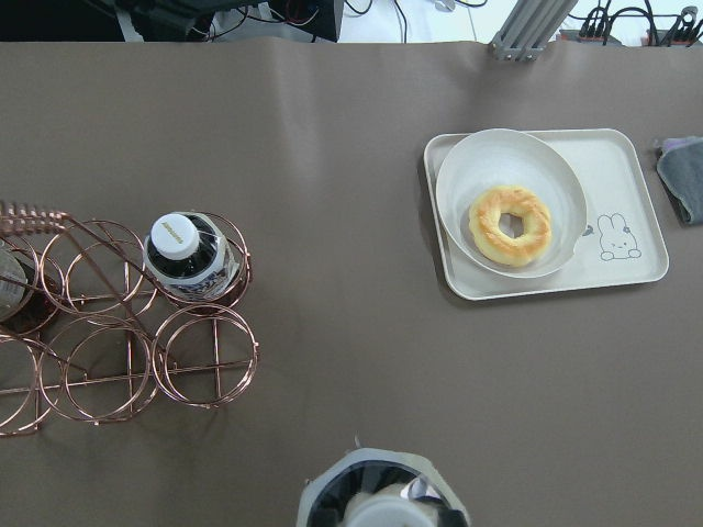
> In this picture, how far from the camera is the surface at (x=581, y=270)?
a. 644mm
b. 363mm
a
> Is it the case that the surface at (x=264, y=440) lies farther from the camera than the surface at (x=345, y=96)?
a. Yes
b. No
b
> Which would the camera see as farther away: the surface at (x=443, y=97) or the surface at (x=68, y=132)?
a. the surface at (x=443, y=97)
b. the surface at (x=68, y=132)
a
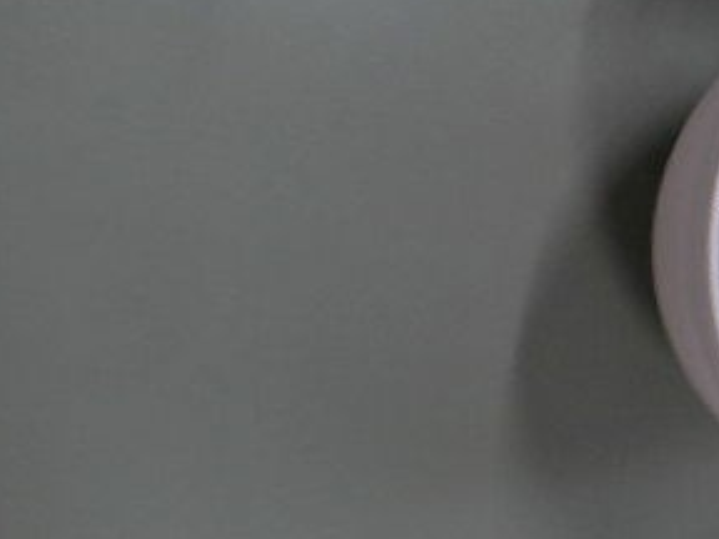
> In this picture, how far from the camera is the surface at (x=398, y=86)?
a. 903mm
b. 222mm
c. 448mm
c
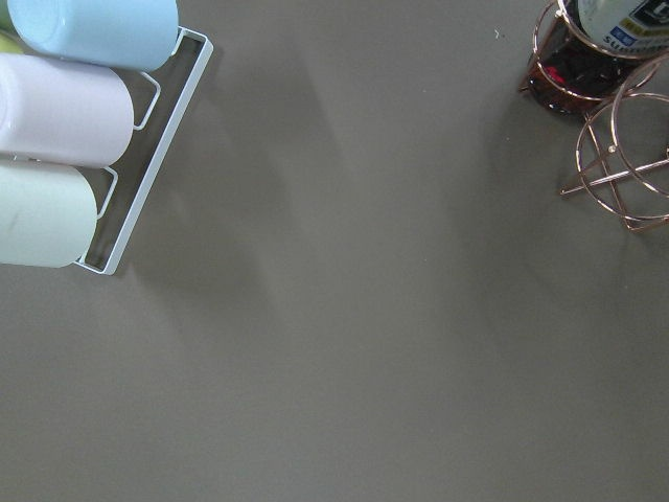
> In this picture, how far from the camera is the surface at (x=317, y=66)?
a. 242mm
b. 745mm
c. 424mm
c
